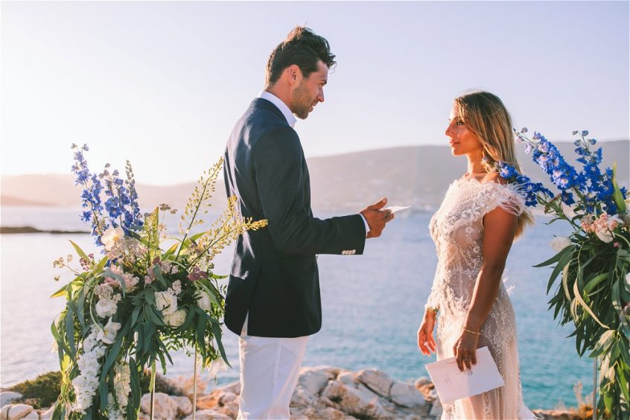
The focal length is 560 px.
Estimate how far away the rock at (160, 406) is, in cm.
480.9
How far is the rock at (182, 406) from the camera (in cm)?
498.0
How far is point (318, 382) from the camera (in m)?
5.840
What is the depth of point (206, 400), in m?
5.504
